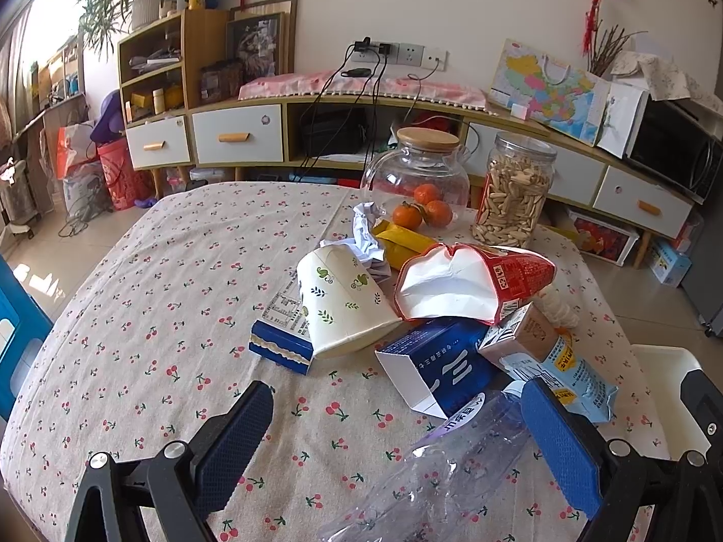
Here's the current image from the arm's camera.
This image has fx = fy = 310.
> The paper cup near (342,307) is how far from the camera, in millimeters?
235 mm
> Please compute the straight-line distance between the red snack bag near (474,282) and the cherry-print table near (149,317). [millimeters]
333 mm
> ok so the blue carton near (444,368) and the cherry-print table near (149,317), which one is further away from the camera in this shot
the cherry-print table
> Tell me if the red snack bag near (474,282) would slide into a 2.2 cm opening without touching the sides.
no
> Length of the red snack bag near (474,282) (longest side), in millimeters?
122 mm
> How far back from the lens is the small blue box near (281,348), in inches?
9.7 in
